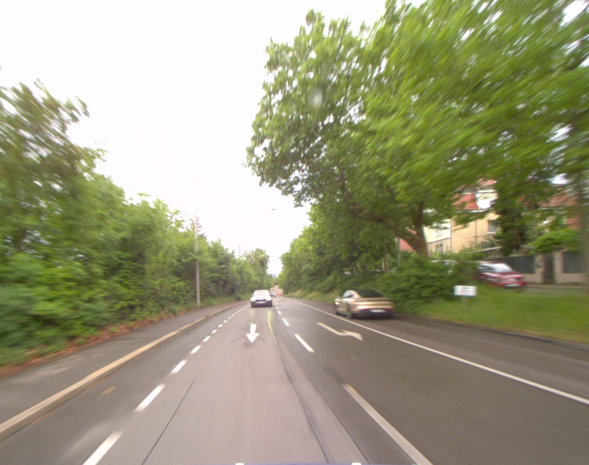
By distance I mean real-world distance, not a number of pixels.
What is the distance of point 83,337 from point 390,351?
8053 mm

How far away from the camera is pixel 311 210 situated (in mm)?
36333

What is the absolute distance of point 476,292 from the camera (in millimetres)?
15406

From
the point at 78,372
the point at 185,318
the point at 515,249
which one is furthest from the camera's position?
the point at 515,249

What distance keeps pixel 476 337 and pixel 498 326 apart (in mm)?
855

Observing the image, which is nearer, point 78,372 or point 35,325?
point 78,372

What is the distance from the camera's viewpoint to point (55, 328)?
733 cm

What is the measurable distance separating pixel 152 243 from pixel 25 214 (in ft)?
16.2

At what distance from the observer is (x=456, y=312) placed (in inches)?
546

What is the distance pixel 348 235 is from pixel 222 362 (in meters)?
23.6

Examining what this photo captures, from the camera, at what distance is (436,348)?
920 centimetres

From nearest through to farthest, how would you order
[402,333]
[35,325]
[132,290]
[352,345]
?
[35,325] → [352,345] → [402,333] → [132,290]

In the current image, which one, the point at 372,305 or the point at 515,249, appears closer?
the point at 372,305

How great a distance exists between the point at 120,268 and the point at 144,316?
7.46 feet

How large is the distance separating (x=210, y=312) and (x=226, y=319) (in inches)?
136

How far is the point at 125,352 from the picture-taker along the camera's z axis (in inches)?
312

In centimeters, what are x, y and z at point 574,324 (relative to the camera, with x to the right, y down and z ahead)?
(657, 228, 919)

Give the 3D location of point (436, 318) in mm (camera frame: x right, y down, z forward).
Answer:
(5544, 3506, 14533)

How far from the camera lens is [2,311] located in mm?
5742

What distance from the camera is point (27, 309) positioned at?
6.46 m

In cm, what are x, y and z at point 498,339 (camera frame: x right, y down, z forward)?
(571, 310, 1057)

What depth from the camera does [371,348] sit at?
9185 mm
